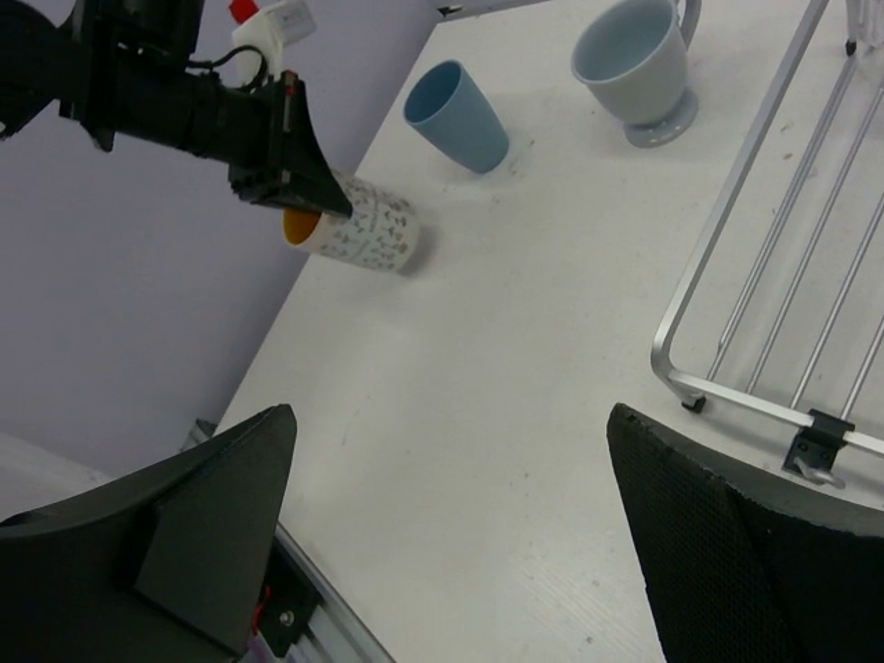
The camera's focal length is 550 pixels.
[request] Someone sees this photo directly on a screen. Which half, right or left, should they look at to find the mug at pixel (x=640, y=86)?
[reply] right
[request] To set a cup at the far right of the pair in the image, next to which object should it go, the light blue tumbler or the mug?
[reply] the mug
